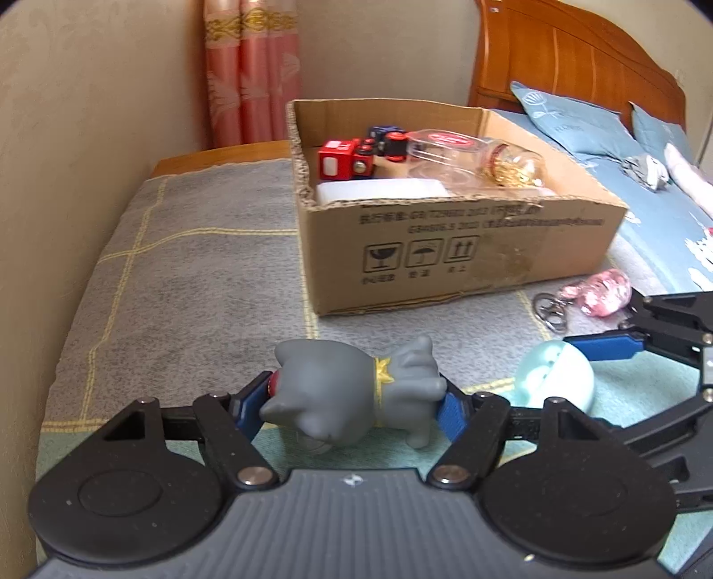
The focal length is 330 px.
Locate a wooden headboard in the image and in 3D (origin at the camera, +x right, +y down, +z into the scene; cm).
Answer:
(566,58), at (93.2, -104.4, 92.3)

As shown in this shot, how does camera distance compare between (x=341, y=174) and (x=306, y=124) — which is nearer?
(x=341, y=174)

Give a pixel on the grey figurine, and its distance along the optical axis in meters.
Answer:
(352, 392), 0.123 meters

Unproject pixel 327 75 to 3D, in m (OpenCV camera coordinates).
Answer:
(-0.098, -0.877, 1.093)

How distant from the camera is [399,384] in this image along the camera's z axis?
0.126 m

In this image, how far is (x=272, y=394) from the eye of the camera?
12.5cm

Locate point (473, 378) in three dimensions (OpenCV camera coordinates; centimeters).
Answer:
(6.9, 4.6, 17.8)

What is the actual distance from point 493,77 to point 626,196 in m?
0.688

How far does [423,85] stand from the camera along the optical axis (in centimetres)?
116.9

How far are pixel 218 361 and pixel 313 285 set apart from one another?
7.0 cm

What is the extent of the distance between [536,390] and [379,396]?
0.296 ft

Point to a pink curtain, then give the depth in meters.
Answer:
[250, 71], 0.515 meters

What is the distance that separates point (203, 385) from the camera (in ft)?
0.543

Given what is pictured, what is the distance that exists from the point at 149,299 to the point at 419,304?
18.5cm

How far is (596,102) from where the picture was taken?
1.037m

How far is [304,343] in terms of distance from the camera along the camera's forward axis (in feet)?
0.445

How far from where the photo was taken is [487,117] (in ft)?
1.166

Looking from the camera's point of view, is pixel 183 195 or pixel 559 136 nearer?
pixel 183 195

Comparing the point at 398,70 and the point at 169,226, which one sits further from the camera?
the point at 398,70

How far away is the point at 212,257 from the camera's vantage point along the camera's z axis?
0.232 metres
